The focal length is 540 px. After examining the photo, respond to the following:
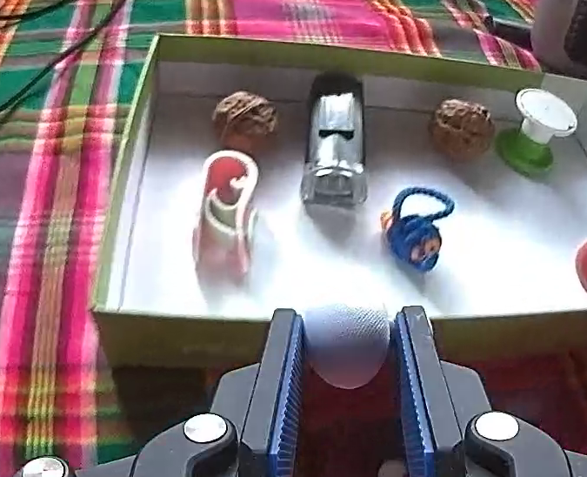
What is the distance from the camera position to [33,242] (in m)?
0.196

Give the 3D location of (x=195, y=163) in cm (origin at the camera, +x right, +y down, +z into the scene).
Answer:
(-4.3, -3.2, 22.8)

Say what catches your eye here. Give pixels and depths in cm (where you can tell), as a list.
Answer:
- pale round knob (348, 360): 11.1 cm
- green-and-white spool (535, 137): 24.3 cm
- green-edged white box (126, 198)
- blue ring toy (417, 228)

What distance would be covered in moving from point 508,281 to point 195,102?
16.7 cm

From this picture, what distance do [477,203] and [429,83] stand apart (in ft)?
0.225

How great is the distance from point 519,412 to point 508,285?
5.6cm

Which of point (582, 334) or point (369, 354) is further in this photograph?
point (582, 334)

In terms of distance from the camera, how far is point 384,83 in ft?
0.840

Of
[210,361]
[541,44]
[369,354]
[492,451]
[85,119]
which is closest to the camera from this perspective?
[492,451]

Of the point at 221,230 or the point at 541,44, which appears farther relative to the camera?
the point at 541,44

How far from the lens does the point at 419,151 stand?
0.251 m

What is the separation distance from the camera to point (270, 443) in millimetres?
78

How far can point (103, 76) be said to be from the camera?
26.2 cm

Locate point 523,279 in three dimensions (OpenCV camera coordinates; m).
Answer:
(0.096, 0.019, 0.211)

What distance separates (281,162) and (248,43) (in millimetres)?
58

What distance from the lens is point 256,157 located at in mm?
235

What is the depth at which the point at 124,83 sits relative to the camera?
0.849 feet

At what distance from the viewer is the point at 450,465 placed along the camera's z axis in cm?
7.3
